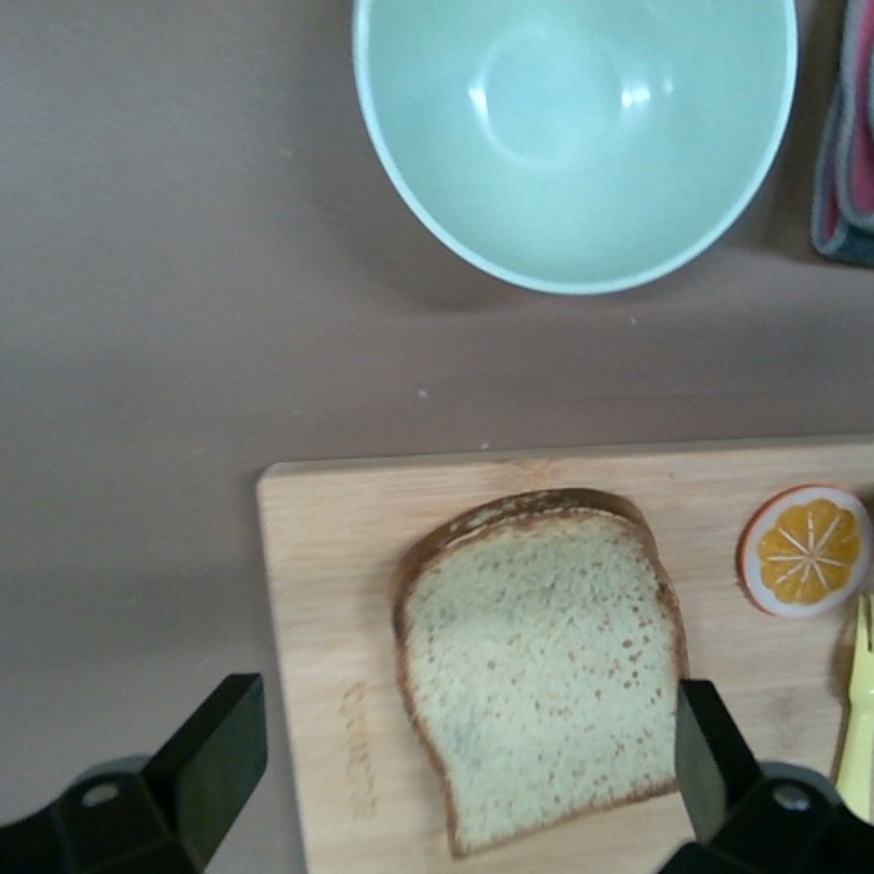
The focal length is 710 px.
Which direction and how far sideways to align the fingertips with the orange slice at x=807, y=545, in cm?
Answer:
12.7 cm right.
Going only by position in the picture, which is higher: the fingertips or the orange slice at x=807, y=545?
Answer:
The orange slice at x=807, y=545.
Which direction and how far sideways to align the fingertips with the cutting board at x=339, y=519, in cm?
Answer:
5.6 cm left.
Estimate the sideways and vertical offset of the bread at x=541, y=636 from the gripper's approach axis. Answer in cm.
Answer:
1.9 cm right, 2.8 cm down.
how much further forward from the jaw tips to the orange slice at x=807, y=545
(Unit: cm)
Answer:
Around 12.0 cm.
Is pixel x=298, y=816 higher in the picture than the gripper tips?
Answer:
No.
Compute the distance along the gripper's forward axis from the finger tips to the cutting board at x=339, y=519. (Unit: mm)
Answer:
Around 99 mm.
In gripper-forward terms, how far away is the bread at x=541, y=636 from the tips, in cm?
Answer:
Around 10.4 cm.
